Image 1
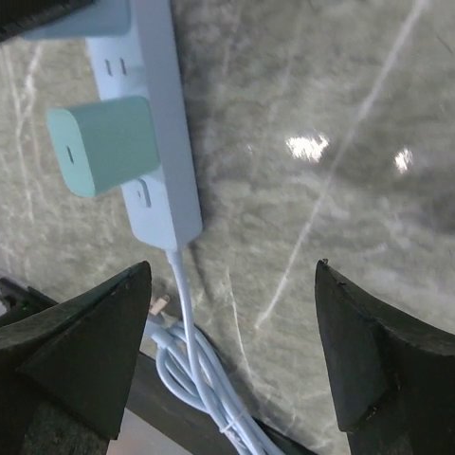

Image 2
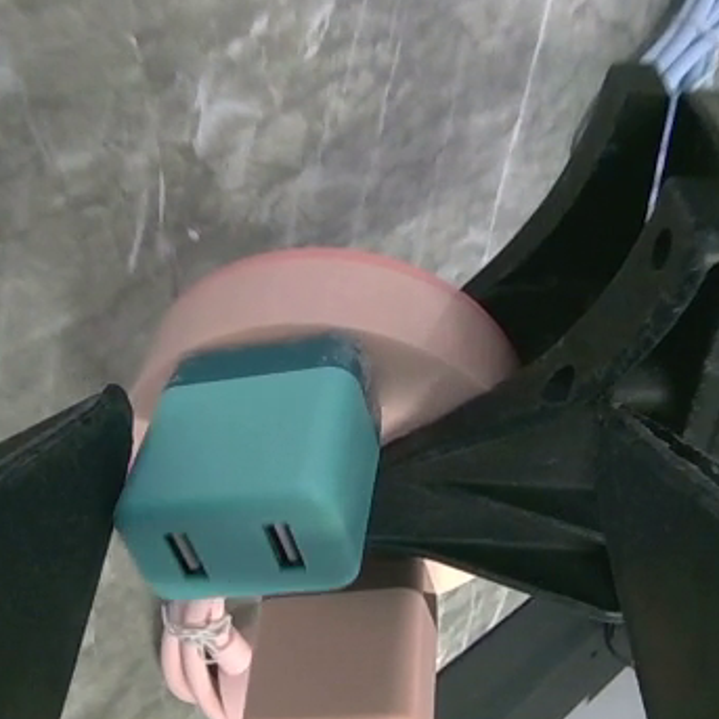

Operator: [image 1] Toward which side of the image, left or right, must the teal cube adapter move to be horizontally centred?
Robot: Right.
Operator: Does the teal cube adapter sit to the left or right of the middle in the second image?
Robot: Left.
